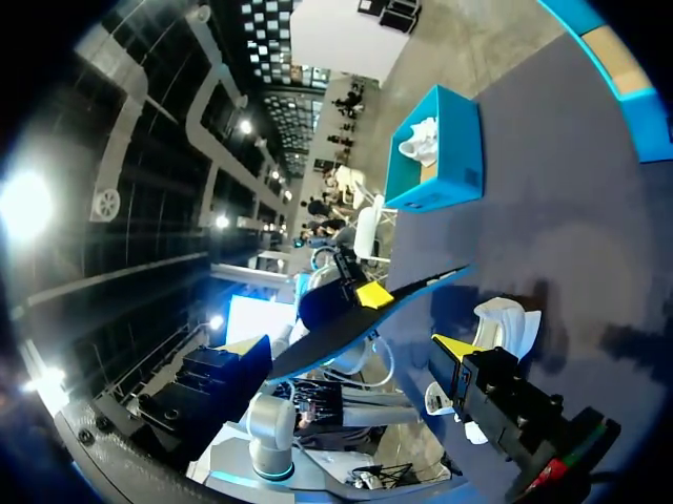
Q1. How far away from the viewer does pixel column 207, row 107 sit? I need it in metres.
A1. 3.80 m

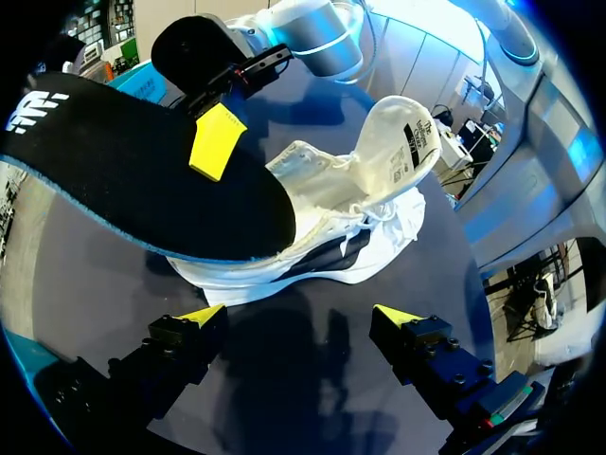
Q2. How far away from the viewer does pixel column 292, row 294 sit? I need it in metres.
A2. 0.20 m

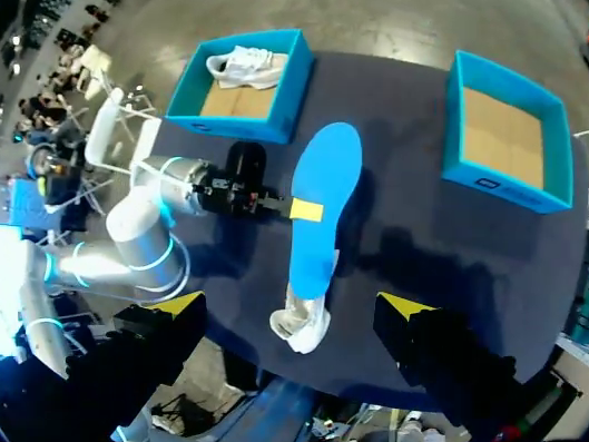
Q3. How far away from the viewer does pixel column 305, row 169 sit? I need it in metres.
A3. 0.32 m

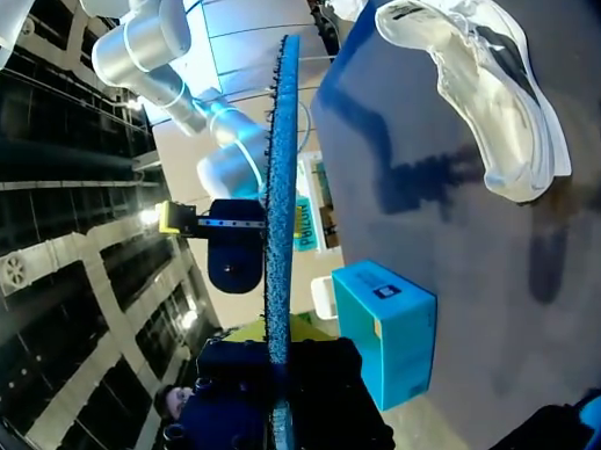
Q4. How far away from the viewer does pixel column 152, row 327 sit? I need it in metres.
A4. 5.24 m

